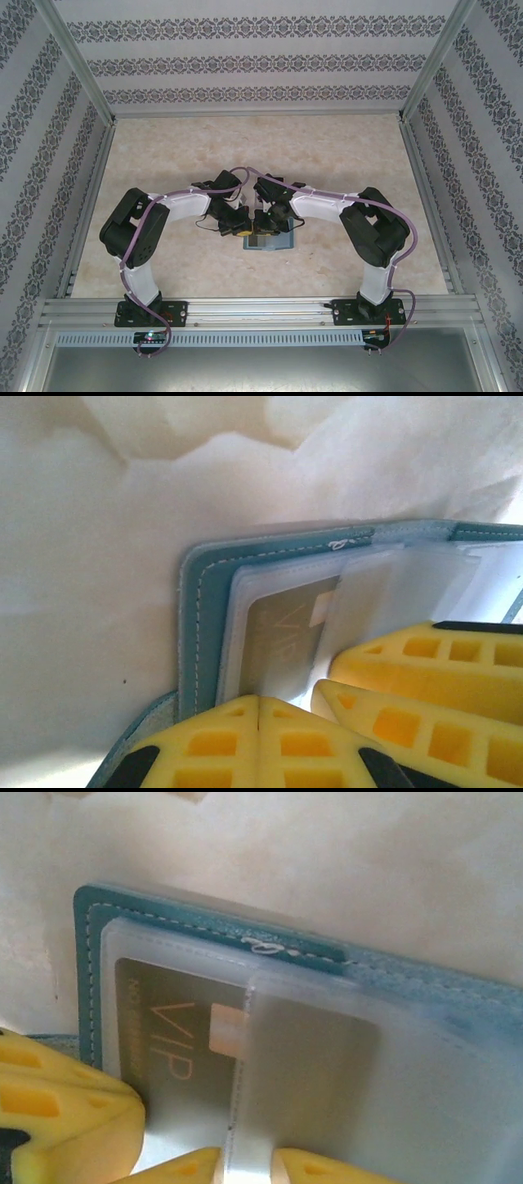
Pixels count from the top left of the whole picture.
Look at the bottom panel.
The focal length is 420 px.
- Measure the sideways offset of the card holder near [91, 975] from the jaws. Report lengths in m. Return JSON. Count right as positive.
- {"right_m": -0.036}
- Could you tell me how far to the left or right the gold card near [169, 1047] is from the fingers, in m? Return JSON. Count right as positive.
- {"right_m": -0.018}
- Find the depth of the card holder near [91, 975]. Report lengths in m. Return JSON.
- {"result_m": 0.095}
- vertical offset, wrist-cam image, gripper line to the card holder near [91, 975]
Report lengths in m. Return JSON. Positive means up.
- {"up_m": 0.037}
